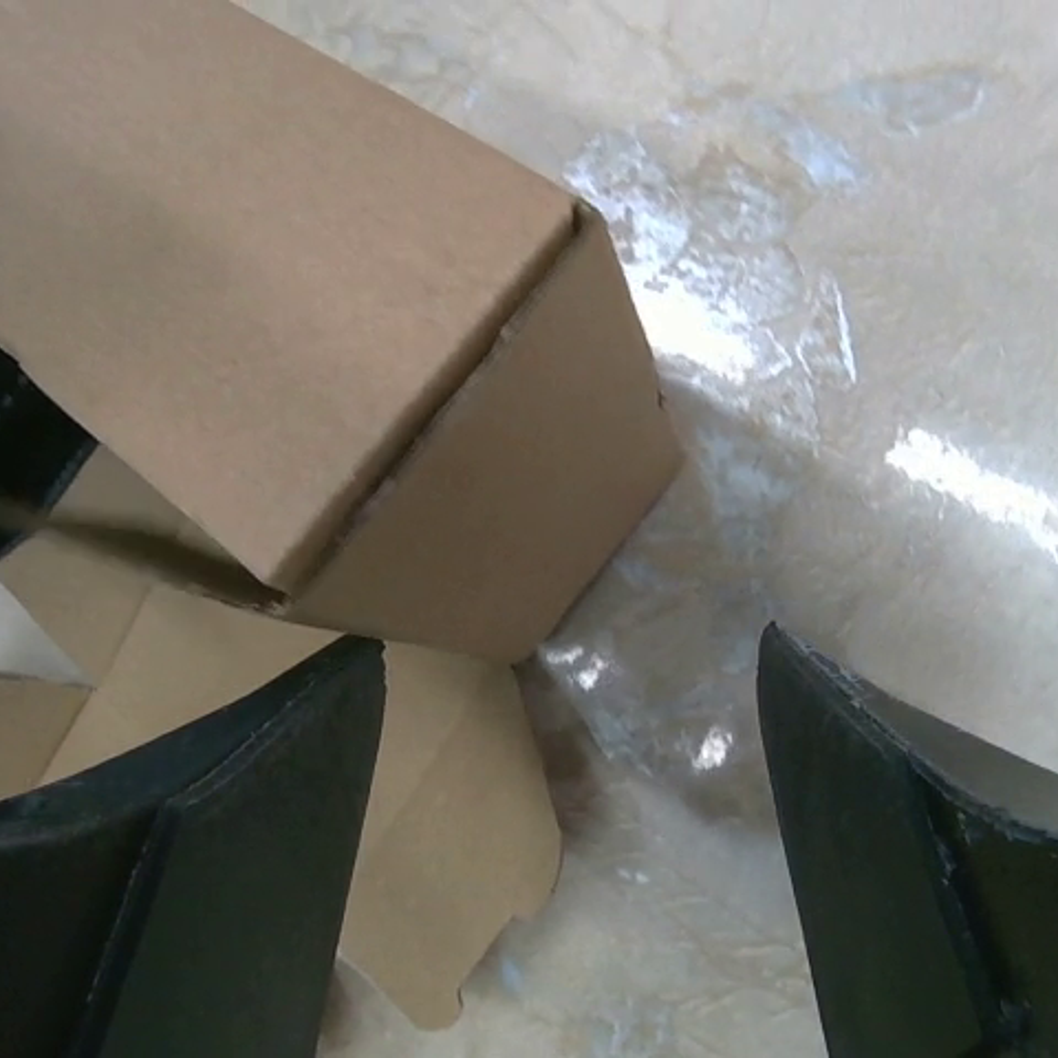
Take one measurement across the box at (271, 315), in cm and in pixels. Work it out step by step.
Actual span ~ 5.7 cm
Edges: (135, 467), (443, 124)
Span in the image = sqrt((443 - 135)**2 + (467 - 124)**2) = 461 px
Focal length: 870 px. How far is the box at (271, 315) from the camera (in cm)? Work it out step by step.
Distance from the camera = focal length * actual span / span in the image = 870 * 5.7 / 461 = 10.8 cm
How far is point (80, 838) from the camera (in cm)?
6.1
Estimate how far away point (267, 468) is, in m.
0.10
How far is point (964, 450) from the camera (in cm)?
17.7
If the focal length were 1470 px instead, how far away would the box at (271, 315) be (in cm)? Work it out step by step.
Distance from the camera = focal length * actual span / span in the image = 1470 * 5.7 / 461 = 18.2 cm
